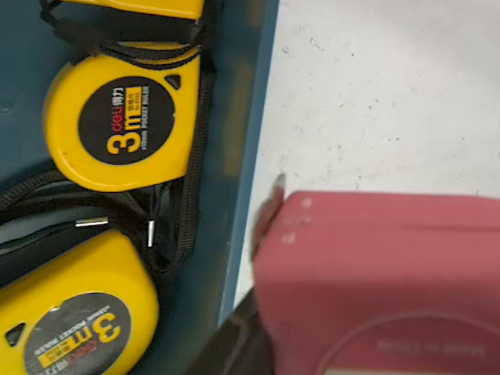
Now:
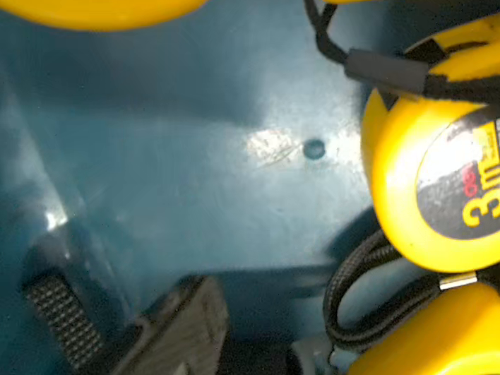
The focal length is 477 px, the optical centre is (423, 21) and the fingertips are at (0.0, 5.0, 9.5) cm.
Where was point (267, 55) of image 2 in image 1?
out of view
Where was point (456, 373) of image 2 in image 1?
[69, 288]
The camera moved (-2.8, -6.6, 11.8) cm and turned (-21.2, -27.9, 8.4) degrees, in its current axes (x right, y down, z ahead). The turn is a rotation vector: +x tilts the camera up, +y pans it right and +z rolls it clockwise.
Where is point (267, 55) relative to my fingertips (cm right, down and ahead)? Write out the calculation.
Same point in image 1: out of view, so can't triangulate
Estimated depth ≈ 11.7 cm
Right of the camera = (x − centre x) × depth ÷ focal length = (267 − 423) × 11.7 ÷ 477 = -3.8 cm
Down from the camera = (y − centre y) × depth ÷ focal length = (55 − 21) × 11.7 ÷ 477 = 0.8 cm
Offset = (right, down, depth) − fingertips = (-3.8, 0.8, 11.7) − (0.0, 5.0, 9.5) = (-3.8, -4.2, 2.2) cm
Between the fingers? no
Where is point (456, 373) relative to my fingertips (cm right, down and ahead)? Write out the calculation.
Same point in image 1: (69, 288)
Lens distortion: small
Without the rotation = (69, 288) rotated by (21.2, 27.9, -8.4) degrees = (390, 82)
Parallax in y = 82 − 373 = -291 px
Pixels from centre = 82 − 21 = 61 px
Depth = (focal length × move down − pixels from centre × move ahead) ÷ parallax = (477 × (-6.6) − 61 × 11.8) ÷ (-291) = (-3148.2 − 719.8) ÷ (-291) = -3868 ÷ (-291) = 13.3 cm
Right of the camera ≈ 0.9 cm
Down from the camera ≈ 9.2 cm
Offset = (right, down, depth) − fingertips = (0.9, 9.2, 13.3) − (0.0, 5.0, 9.5) = (0.9, 4.2, 3.8) cm
Between the fingers? no
